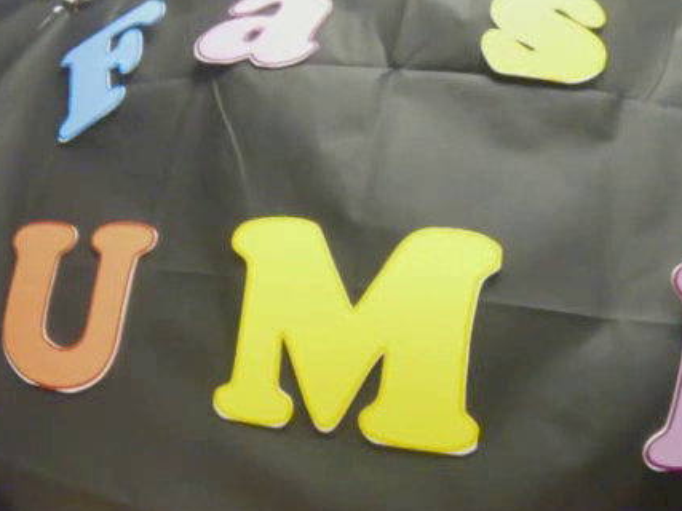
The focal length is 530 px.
Input: closer to camera: point (524,483) or point (106,470)?
Output: The nearer one is point (524,483).
Input: I'd like the distance from the camera to point (317,366).
Output: That's 622 mm.
Input: Camera-to-point (304,262) range?
Output: It's roughly 658 mm from the lens.
Input: Find the distance between point (368,117) and the camera.
Output: Point (368,117) sits about 708 mm away.
Input: Point (289,224) is how far from the camera?
Output: Maybe 675 mm.
